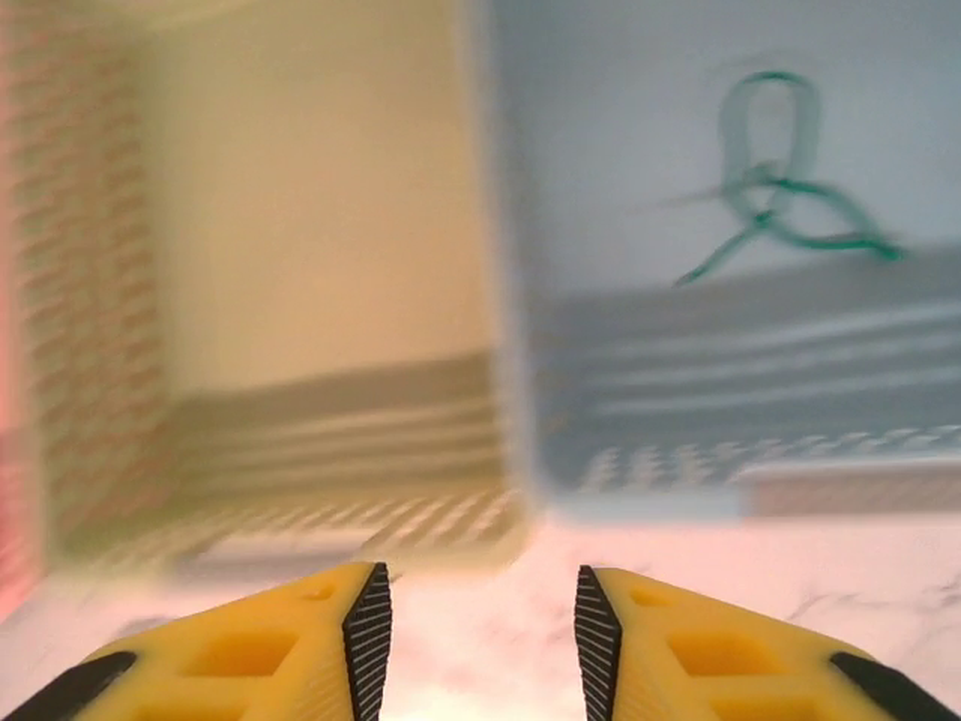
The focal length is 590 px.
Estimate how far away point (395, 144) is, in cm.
28.4
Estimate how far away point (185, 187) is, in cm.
31.6
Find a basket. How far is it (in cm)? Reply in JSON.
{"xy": [248, 218], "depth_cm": 30.6}
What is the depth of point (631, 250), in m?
0.25
